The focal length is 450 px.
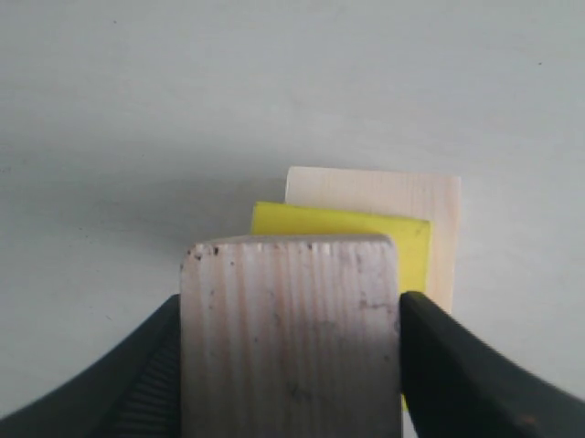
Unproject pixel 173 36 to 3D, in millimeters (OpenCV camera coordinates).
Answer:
(-88, -123, 339)

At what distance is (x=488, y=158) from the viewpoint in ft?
0.886

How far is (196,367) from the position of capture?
10.1 centimetres

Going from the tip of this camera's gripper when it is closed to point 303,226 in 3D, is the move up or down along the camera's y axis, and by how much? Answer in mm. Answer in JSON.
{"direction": "up", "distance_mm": 25}

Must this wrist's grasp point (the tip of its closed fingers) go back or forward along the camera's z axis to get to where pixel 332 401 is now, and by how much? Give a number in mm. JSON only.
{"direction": "back", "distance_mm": 22}

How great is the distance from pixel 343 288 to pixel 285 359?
2.0 cm

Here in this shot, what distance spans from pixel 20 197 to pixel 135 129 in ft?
0.394

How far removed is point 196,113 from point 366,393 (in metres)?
0.269

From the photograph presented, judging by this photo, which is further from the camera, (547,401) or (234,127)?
(234,127)

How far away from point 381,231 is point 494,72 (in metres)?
0.179

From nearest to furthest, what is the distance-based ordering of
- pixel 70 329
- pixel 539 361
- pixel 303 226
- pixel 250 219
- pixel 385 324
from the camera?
pixel 385 324 → pixel 303 226 → pixel 539 361 → pixel 250 219 → pixel 70 329

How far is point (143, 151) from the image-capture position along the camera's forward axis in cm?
34.1

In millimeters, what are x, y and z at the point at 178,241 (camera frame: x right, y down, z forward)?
(-82, 29, 329)

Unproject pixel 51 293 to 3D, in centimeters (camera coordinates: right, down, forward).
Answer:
(-18.9, 7.3, 36.0)

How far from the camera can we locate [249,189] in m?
0.314

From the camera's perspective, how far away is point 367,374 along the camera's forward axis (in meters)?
0.098

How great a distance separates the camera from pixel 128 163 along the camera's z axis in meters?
0.345

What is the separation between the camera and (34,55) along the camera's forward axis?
0.377 meters

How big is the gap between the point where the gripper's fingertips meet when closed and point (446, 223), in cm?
10.5

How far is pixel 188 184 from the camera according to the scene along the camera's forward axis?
329 mm

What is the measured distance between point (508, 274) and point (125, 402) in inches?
9.64

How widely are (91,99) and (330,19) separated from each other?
196mm

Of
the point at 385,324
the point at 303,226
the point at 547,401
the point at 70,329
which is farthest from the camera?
the point at 70,329

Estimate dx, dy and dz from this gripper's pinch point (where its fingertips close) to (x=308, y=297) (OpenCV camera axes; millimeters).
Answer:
(2, -12, -20)

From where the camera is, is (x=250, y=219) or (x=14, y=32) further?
(x=14, y=32)

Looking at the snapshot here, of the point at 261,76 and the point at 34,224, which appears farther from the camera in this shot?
the point at 34,224

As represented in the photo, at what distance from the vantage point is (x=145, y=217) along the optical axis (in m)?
0.338
